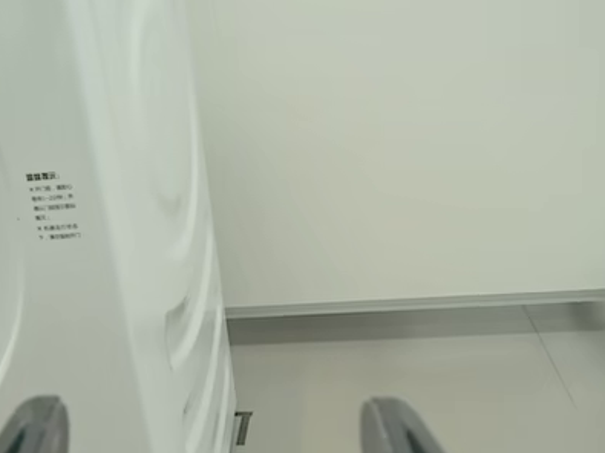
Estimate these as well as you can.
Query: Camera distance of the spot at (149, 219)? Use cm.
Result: about 54.5cm
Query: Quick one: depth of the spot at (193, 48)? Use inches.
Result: about 38.4in
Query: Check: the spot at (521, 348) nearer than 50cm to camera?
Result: no
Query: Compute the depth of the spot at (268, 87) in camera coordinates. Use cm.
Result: about 99.8cm
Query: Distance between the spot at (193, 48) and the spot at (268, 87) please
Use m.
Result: about 0.106m
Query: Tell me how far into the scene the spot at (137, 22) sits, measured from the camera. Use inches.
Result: about 21.8in
